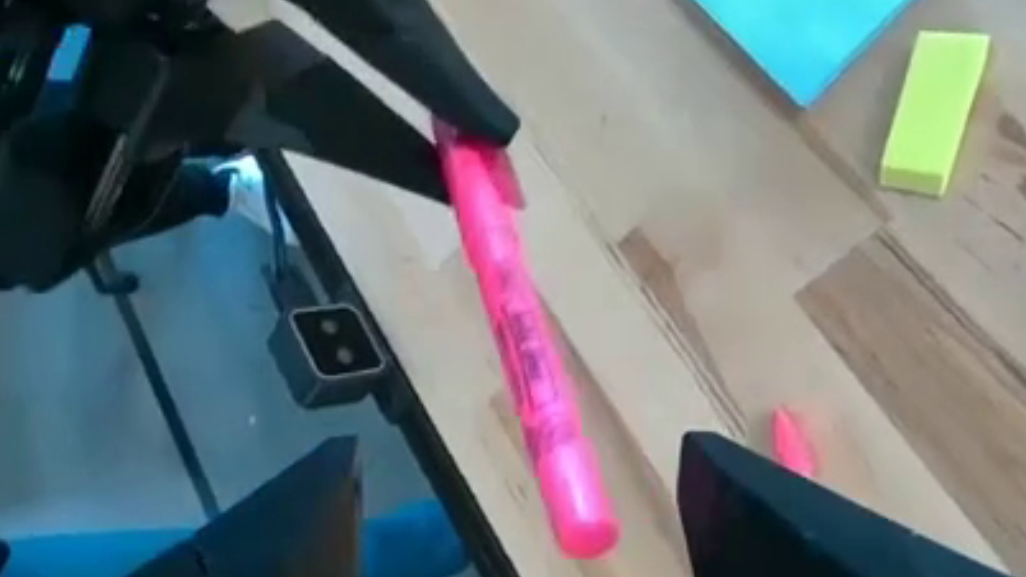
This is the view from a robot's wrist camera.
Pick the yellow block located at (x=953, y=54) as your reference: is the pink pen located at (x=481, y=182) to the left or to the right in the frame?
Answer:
left
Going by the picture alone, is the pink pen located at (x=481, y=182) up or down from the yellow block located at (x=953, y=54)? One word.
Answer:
down
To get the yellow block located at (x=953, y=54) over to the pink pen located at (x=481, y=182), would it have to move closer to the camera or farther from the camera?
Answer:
closer
